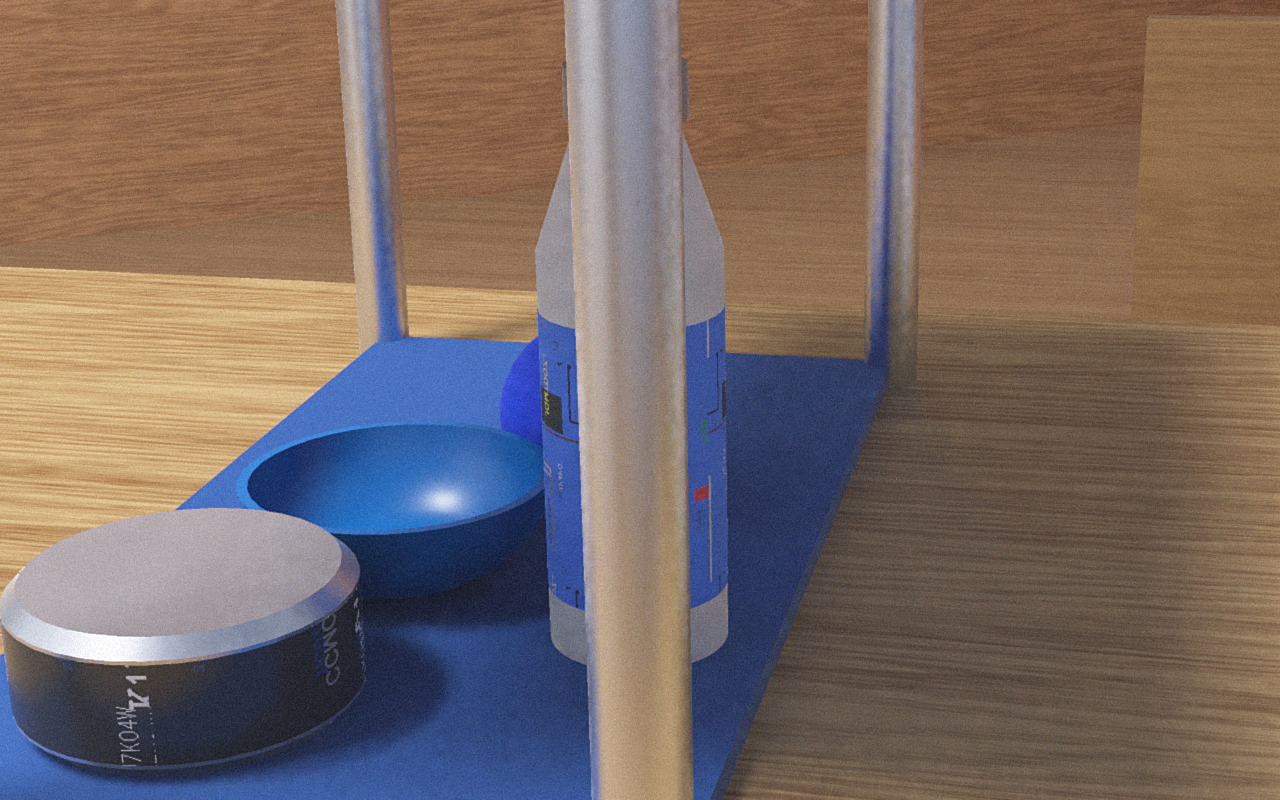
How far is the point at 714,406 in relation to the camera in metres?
0.506

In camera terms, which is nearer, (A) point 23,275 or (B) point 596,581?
(B) point 596,581

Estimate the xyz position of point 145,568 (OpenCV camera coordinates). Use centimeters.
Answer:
(-11.9, 4.0, 49.7)

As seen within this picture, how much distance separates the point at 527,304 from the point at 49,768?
40.9 centimetres

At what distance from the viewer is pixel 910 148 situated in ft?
2.351

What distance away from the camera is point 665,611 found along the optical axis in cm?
36.9

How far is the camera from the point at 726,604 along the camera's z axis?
531 mm

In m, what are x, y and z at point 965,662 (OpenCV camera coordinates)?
(0.084, 0.068, 0.534)

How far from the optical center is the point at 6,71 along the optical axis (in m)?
3.619

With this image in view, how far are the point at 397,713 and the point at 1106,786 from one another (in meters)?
0.167

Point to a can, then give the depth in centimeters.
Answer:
(184, 641), 46.1 centimeters

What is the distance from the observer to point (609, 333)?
0.351m

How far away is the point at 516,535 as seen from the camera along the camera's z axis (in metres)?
0.552

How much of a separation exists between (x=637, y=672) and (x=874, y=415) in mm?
353

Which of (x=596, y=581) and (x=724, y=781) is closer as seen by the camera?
(x=596, y=581)

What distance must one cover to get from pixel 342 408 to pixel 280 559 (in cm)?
21.7

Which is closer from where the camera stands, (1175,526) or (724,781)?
(724,781)

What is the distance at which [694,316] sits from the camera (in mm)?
493
